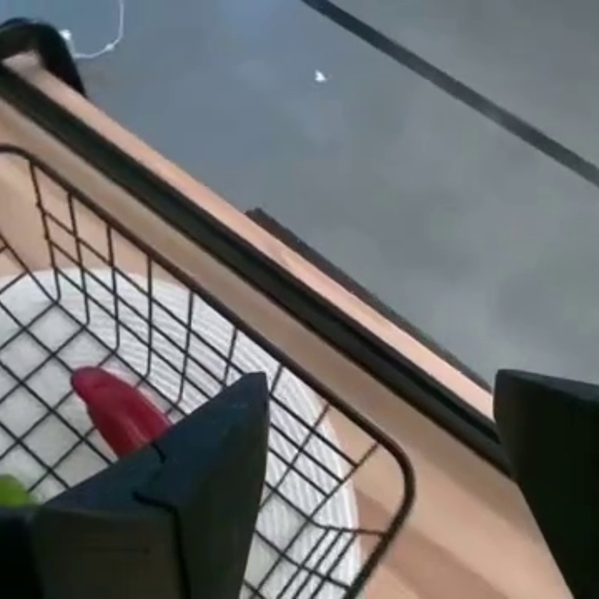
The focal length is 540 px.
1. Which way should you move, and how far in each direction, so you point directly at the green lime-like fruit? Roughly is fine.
Left by 0.20 metres / down by 0.15 metres.
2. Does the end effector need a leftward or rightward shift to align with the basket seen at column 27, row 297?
Left.
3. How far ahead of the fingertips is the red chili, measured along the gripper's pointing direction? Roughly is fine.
0.18 metres.
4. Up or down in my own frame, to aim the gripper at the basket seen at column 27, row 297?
Down.
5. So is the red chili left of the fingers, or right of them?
Left.
